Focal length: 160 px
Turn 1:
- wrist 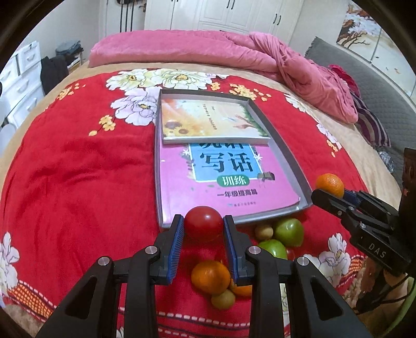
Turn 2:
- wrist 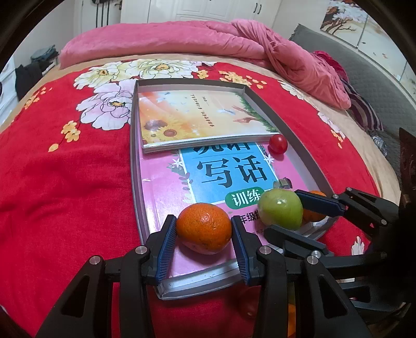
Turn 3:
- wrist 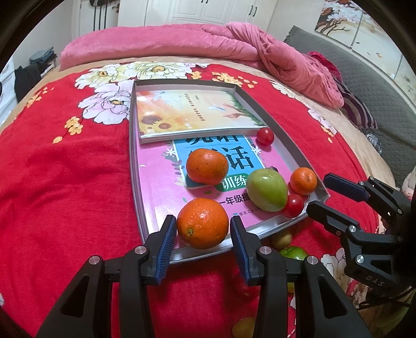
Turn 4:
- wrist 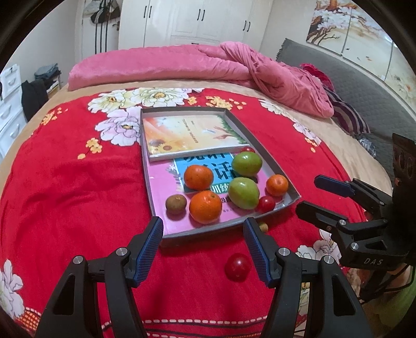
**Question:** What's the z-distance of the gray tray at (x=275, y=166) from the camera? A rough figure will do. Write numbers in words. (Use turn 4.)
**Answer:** twenty-eight centimetres

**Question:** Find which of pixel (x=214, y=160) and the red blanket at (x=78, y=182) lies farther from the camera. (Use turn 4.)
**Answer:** pixel (x=214, y=160)

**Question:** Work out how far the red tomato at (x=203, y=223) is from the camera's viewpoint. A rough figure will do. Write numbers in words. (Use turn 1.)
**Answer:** eleven centimetres

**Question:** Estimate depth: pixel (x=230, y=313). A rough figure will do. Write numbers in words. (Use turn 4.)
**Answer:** fourteen centimetres

